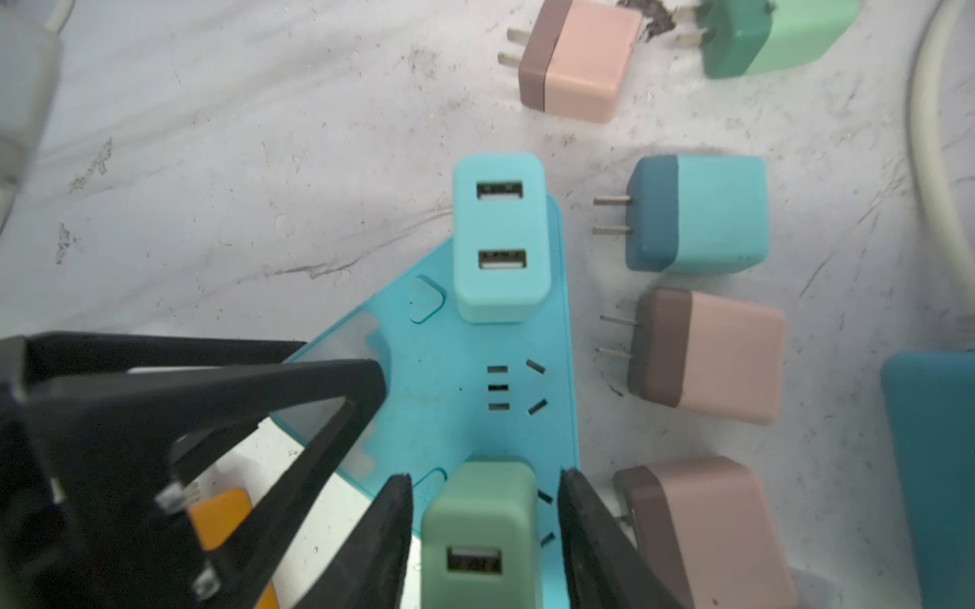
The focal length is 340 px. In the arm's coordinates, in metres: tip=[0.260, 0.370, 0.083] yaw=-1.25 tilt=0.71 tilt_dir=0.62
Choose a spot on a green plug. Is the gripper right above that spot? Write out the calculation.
Green plug: at (478, 506)
Where the gripper would land: (478, 490)
Offset right in the image ≈ 0.005 m
Offset up in the image ≈ 0.002 m
Image right, in the arm's axes = (cos(yaw), sin(yaw)) = (cos(-1.25), sin(-1.25)) = (0.315, -0.949)
Image up, in the arm's axes = (-sin(yaw), cos(yaw)) = (0.949, 0.315)
Move = offset right * image right + offset up * image up = 0.005 * (0.315, -0.949) + 0.002 * (0.949, 0.315) = (0.003, -0.004) m
Target = tip + move = (0.260, 0.370) + (0.003, -0.004) = (0.263, 0.366) m
Length of the move = sqrt(0.003^2 + (-0.004)^2) = 0.005 m
Lined up (within 0.02 m)? 0.005 < 0.02, so yes
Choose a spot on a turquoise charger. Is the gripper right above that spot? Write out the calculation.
Turquoise charger: at (498, 237)
Where the gripper would land: (478, 490)
Offset right in the image ≈ 0.010 m
Offset up in the image ≈ 0.062 m
Image right, in the arm's axes = (cos(yaw), sin(yaw)) = (cos(-1.25), sin(-1.25)) = (0.315, -0.949)
Image up, in the arm's axes = (-sin(yaw), cos(yaw)) = (0.949, 0.315)
Move = offset right * image right + offset up * image up = 0.010 * (0.315, -0.949) + 0.062 * (0.949, 0.315) = (0.062, 0.010) m
Target = tip + move = (0.260, 0.370) + (0.062, 0.010) = (0.322, 0.380) m
Length of the move = sqrt(0.062^2 + 0.010^2) = 0.063 m
Lined up (within 0.02 m)? 0.063 >= 0.02, so no
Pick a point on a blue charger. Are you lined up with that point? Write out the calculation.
Blue charger: at (696, 213)
Where the gripper would land: (478, 490)
Offset right in the image ≈ 0.076 m
Offset up in the image ≈ 0.084 m
Image right, in the arm's axes = (cos(yaw), sin(yaw)) = (cos(-1.25), sin(-1.25)) = (0.315, -0.949)
Image up, in the arm's axes = (-sin(yaw), cos(yaw)) = (0.949, 0.315)
Move = offset right * image right + offset up * image up = 0.076 * (0.315, -0.949) + 0.084 * (0.949, 0.315) = (0.104, -0.046) m
Target = tip + move = (0.260, 0.370) + (0.104, -0.046) = (0.364, 0.324) m
Length of the move = sqrt(0.104^2 + (-0.046)^2) = 0.114 m
Lined up (within 0.02 m)? 0.114 >= 0.02, so no
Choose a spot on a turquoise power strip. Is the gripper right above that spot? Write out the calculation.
Turquoise power strip: at (448, 390)
Where the gripper would land: (478, 490)
Offset right in the image ≈ -0.016 m
Offset up in the image ≈ 0.023 m
Image right, in the arm's axes = (cos(yaw), sin(yaw)) = (cos(-1.25), sin(-1.25)) = (0.315, -0.949)
Image up, in the arm's axes = (-sin(yaw), cos(yaw)) = (0.949, 0.315)
Move = offset right * image right + offset up * image up = -0.016 * (0.315, -0.949) + 0.023 * (0.949, 0.315) = (0.017, 0.022) m
Target = tip + move = (0.260, 0.370) + (0.017, 0.022) = (0.277, 0.392) m
Length of the move = sqrt(0.017^2 + 0.022^2) = 0.028 m
Lined up (within 0.02 m)? 0.028 >= 0.02, so no
